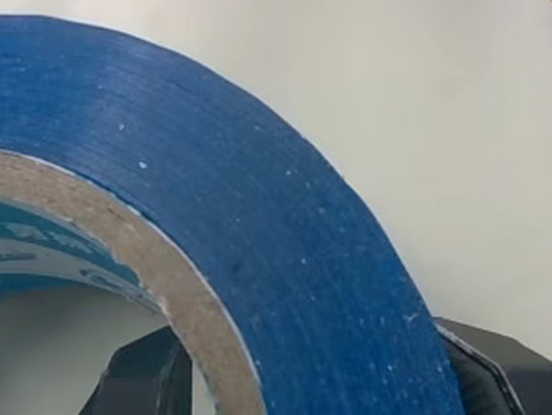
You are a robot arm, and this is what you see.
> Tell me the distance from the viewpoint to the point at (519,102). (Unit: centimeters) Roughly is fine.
The point at (519,102) sits about 12cm away.
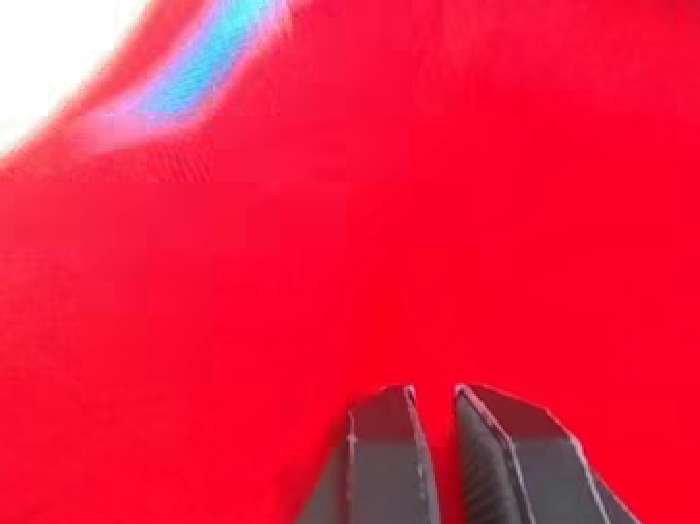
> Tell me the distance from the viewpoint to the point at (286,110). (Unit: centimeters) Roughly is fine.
The point at (286,110) sits about 15cm away.
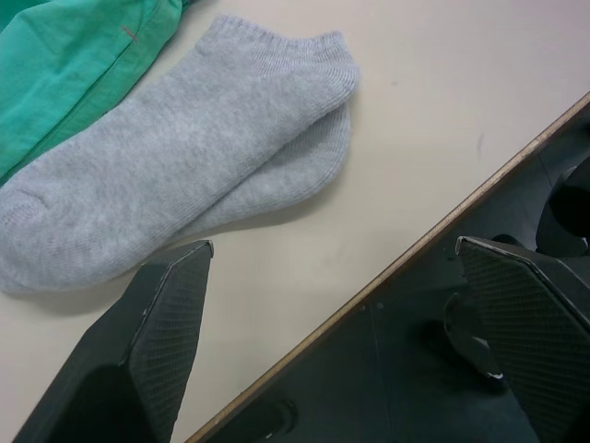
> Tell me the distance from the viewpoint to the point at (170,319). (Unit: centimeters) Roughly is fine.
The point at (170,319) sits about 7cm away.
